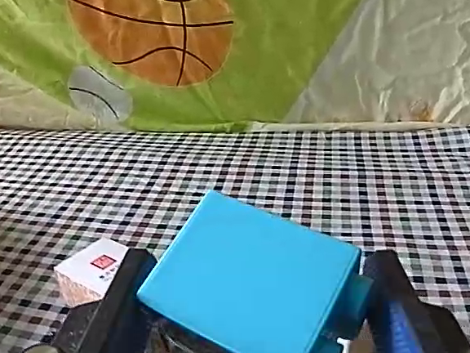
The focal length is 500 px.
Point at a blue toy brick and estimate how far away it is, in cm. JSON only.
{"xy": [254, 282], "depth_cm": 9.7}
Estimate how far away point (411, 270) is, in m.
0.277
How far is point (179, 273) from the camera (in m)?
0.099
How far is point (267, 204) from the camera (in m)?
0.363
